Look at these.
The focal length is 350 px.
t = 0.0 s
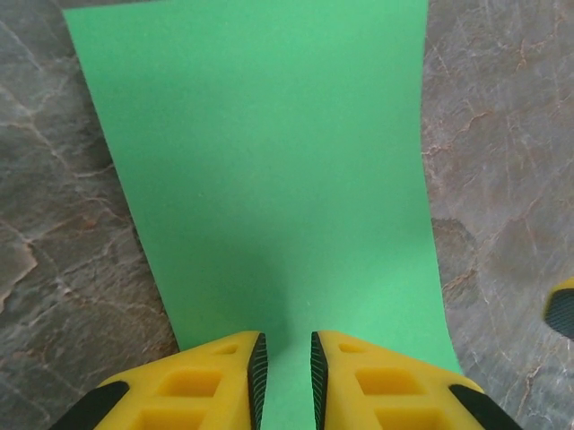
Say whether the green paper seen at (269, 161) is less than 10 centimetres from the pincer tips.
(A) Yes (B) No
A
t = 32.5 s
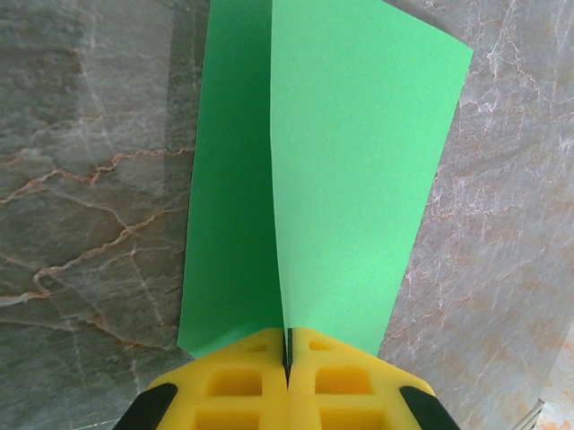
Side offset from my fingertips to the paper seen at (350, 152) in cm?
right: 2 centimetres
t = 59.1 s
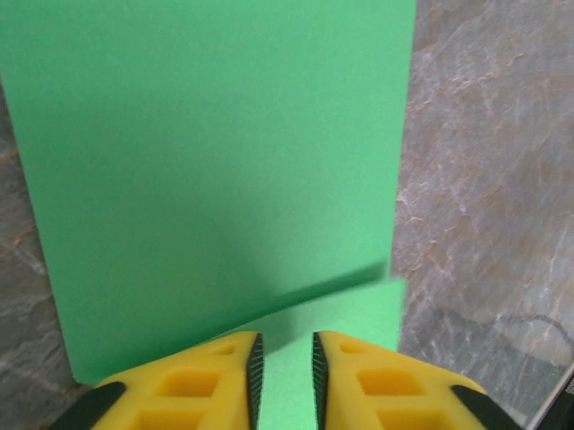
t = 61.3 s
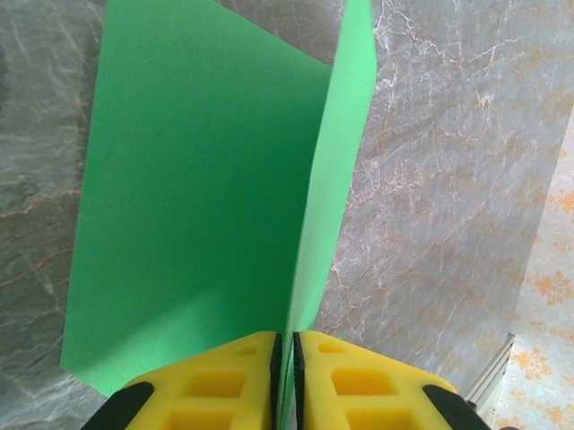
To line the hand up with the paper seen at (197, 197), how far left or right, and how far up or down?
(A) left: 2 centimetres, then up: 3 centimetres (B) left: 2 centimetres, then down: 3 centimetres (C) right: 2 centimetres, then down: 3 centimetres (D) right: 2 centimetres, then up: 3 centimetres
A
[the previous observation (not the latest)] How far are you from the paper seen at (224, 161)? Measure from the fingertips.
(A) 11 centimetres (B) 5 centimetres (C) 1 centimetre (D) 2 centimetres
B
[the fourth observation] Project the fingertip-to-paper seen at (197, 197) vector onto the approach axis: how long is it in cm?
2 centimetres
